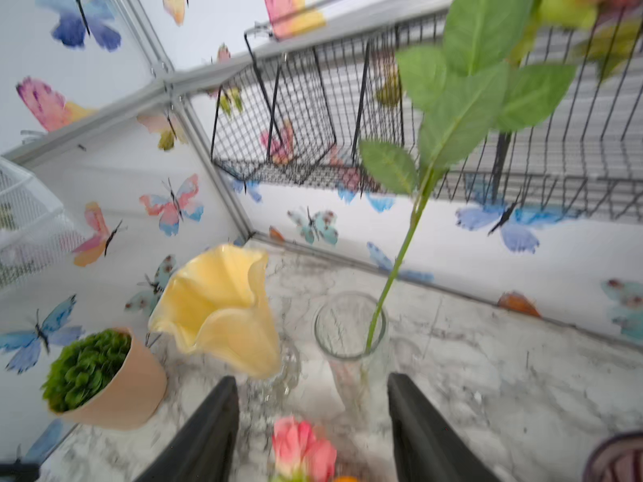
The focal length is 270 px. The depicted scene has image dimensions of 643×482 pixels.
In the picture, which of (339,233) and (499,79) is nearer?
(499,79)

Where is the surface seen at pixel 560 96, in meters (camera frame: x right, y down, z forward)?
(0.143, -0.082, 0.170)

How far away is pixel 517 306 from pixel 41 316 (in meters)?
0.823

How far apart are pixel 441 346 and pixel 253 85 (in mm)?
503

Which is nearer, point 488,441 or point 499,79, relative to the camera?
point 499,79

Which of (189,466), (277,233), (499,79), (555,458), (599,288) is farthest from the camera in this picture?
(277,233)

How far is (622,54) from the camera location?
251mm

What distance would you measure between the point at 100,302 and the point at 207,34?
1.728 feet

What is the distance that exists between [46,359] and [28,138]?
37.1cm

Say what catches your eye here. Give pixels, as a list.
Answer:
- clear ribbed vase (350, 330)

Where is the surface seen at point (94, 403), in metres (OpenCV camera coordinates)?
(-0.316, 0.210, 0.357)

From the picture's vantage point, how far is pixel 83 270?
0.502m

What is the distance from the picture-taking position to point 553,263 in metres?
0.384

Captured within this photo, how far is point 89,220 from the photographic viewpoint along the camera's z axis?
1.637 feet

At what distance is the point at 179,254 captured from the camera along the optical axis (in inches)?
25.85

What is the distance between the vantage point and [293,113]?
17.75 inches

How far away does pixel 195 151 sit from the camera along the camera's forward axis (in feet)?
2.101

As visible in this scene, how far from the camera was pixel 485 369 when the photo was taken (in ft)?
1.282
